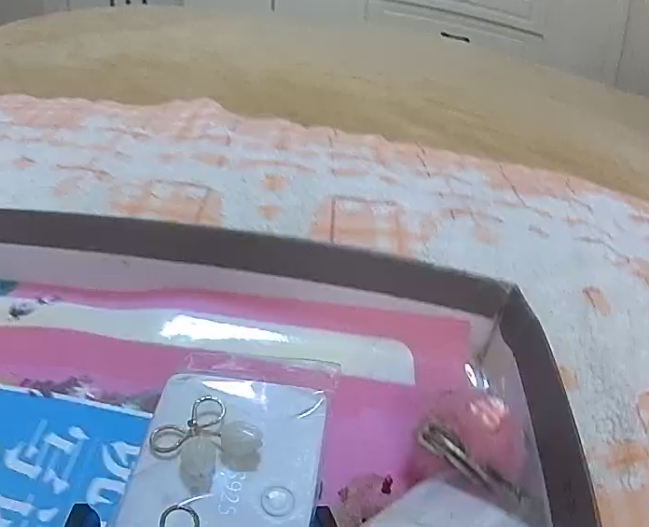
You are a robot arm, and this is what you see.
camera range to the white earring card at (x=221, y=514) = 10 centimetres
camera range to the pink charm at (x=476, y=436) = 17 centimetres
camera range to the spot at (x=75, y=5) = 285 centimetres
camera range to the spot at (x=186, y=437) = 12 centimetres
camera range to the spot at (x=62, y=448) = 16 centimetres
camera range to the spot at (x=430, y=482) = 16 centimetres
